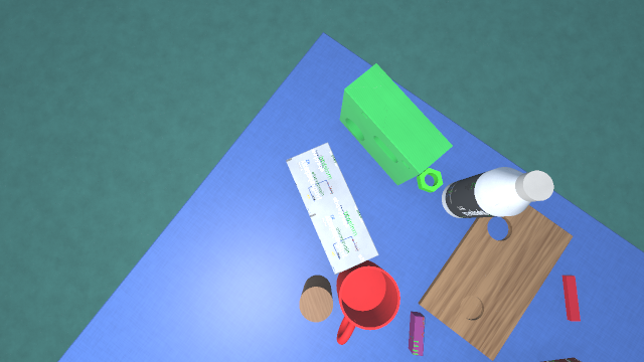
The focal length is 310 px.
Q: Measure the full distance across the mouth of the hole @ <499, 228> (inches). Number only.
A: 1.5
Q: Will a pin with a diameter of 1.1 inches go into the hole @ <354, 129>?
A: Yes
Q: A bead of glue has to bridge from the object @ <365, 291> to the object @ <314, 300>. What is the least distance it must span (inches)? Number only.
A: 0.3
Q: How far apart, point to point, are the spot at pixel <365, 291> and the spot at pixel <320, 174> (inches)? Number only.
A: 7.5
